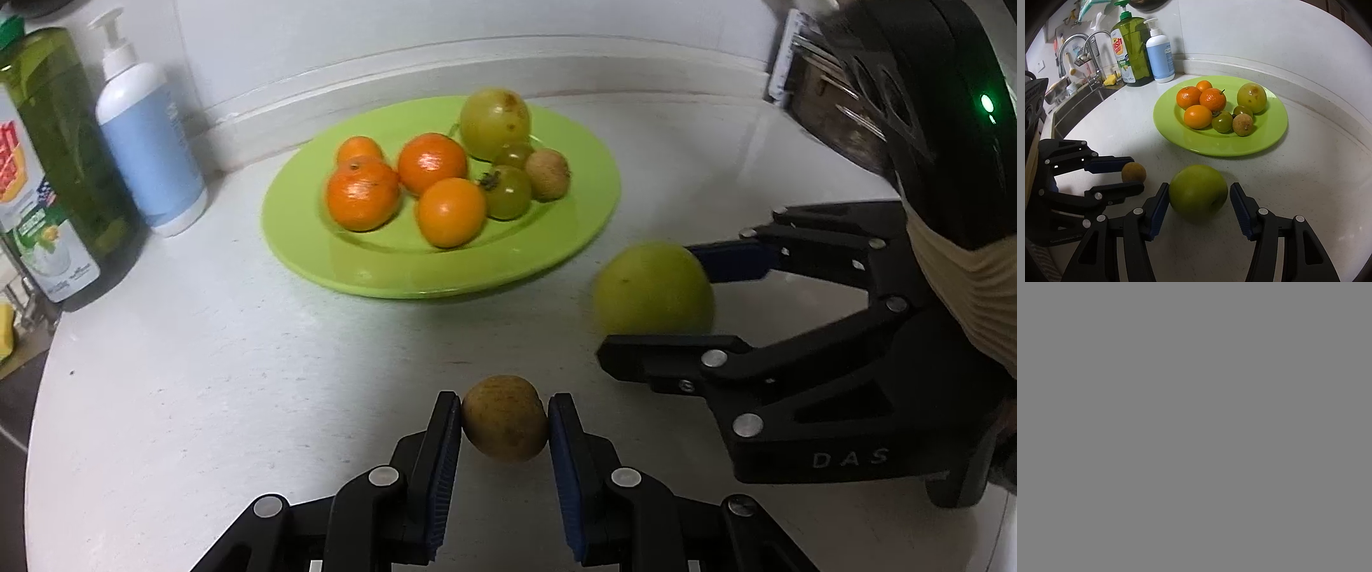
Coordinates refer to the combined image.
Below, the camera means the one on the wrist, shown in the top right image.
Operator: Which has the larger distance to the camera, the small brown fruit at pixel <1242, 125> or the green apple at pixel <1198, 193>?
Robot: small brown fruit
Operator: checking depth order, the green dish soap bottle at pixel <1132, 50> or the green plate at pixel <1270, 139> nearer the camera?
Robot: green plate
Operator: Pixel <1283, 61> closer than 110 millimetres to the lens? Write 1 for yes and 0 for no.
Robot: 0
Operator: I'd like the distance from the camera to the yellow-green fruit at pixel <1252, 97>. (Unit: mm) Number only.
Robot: 170
